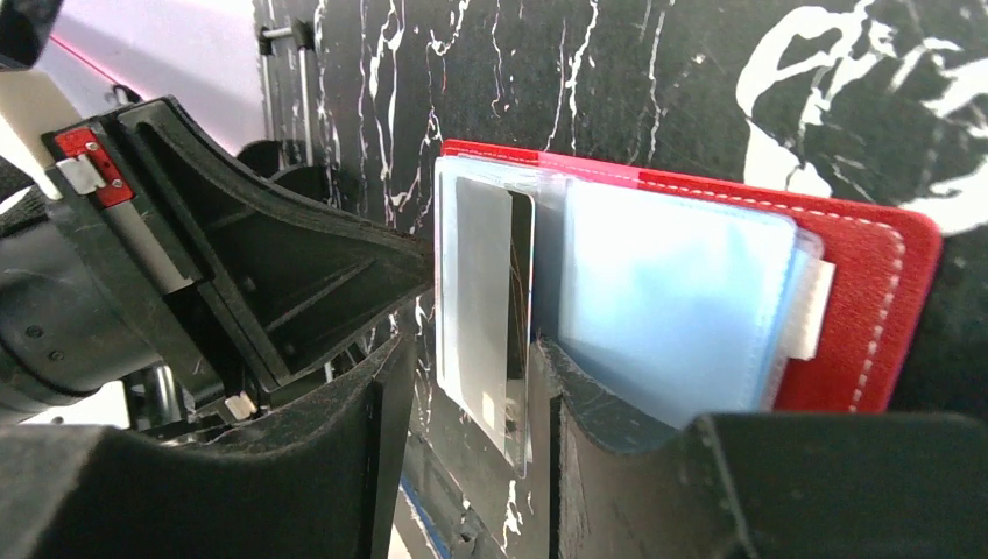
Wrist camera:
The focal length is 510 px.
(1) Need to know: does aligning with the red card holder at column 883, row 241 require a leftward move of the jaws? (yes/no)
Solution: No
